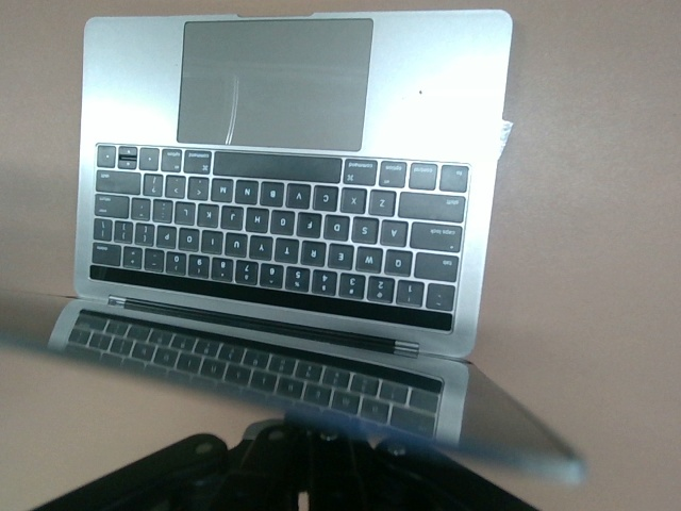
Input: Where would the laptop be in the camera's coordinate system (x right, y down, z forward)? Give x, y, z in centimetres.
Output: (-3.7, -5.1, 27.6)
